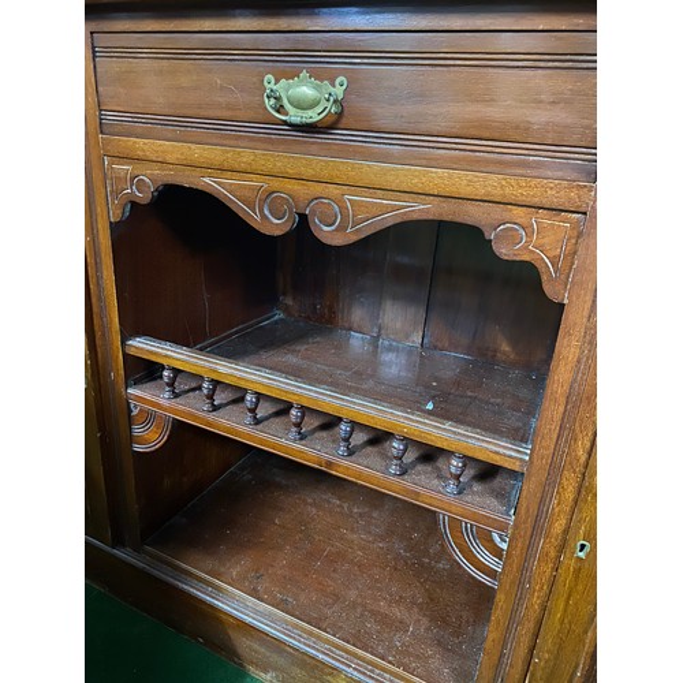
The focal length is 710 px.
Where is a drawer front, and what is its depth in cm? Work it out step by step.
Position in the image: (381, 97)
Edge pixels: (99, 81), (594, 109)
Apparent size = √((594 - 99)² + (109 - 81)²) = 496 px
Real size ≈ 48.8 cm
Distance from the camera = focal length × real size / apparent size = 710 × 48.8 / 496 = 69.9 cm
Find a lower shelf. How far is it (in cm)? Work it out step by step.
Position in the image: (362, 461)
Edge pixels: (133, 387), (512, 504)
Apparent size = √((512 - 133)² + (504 - 387)²) = 397 px
Real size ≈ 48.2 cm
Distance from the camera = focal length × real size / apparent size = 710 × 48.2 / 397 = 86.2 cm
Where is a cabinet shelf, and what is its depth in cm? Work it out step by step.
Position in the image: (372, 384)
Edge pixels: (130, 339), (536, 417)
Apparent size = √((536 - 130)² + (417 - 339)²) = 413 px
Real size ≈ 57.4 cm
Distance from the camera = focal length × real size / apparent size = 710 × 57.4 / 413 = 98.7 cm
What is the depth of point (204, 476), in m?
1.249
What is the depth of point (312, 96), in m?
0.710
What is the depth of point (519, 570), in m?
0.803
